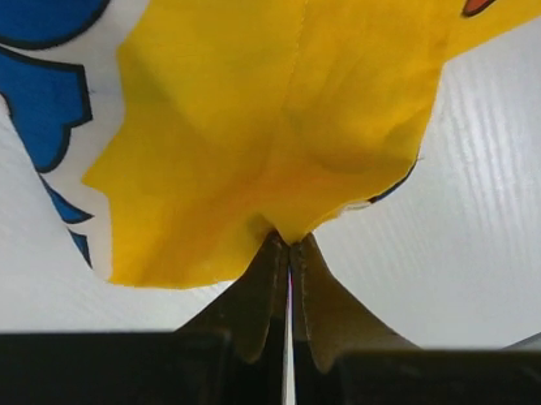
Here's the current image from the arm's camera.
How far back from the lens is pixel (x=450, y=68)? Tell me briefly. About 6.5 inches.
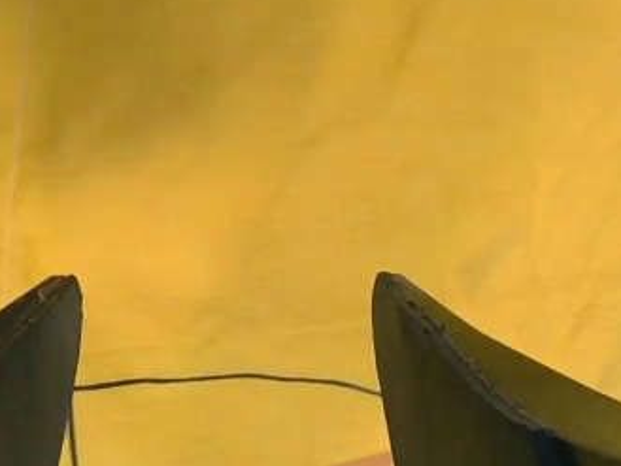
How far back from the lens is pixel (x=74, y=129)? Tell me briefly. About 6.5 inches.
